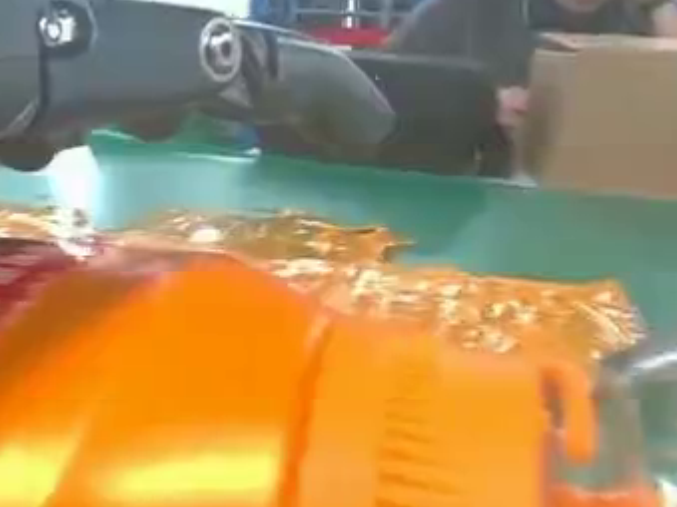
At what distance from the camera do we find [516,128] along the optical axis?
2.721 ft

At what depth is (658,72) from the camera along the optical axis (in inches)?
29.61

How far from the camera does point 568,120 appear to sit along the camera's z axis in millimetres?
762

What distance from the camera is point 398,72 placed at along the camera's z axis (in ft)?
2.66
